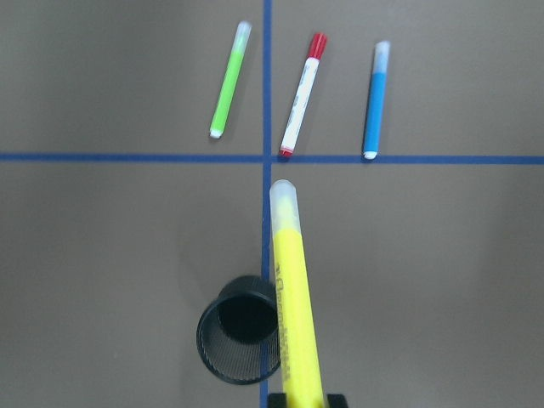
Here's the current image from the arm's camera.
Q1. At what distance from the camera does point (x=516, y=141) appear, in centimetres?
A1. ~46.6 cm.

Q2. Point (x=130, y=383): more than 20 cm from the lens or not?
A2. Yes.

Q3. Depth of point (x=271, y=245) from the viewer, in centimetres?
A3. ~47.4 cm.

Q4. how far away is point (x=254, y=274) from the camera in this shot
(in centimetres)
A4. ~47.2 cm.

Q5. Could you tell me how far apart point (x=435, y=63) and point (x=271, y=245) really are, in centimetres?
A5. ~29.2 cm.

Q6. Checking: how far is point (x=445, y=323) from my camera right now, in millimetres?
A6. ~469 mm.

